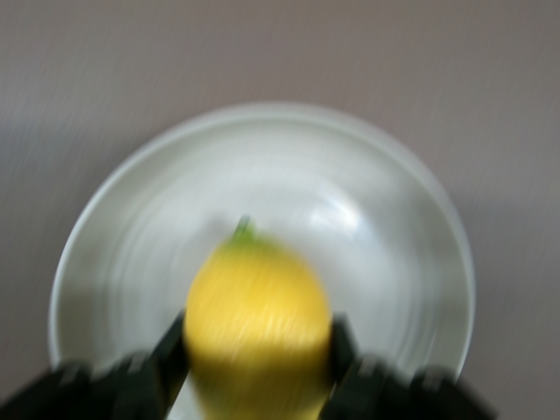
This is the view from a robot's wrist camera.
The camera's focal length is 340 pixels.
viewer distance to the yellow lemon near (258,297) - 13 centimetres
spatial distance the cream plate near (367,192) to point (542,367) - 17 centimetres
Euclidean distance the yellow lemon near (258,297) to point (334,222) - 6 centimetres
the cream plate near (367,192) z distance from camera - 17 centimetres
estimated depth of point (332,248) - 17 centimetres
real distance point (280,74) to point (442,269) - 13 centimetres
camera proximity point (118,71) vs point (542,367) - point (118,71)
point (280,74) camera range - 17 centimetres
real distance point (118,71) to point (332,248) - 14 centimetres
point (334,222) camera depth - 17 centimetres
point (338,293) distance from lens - 18 centimetres
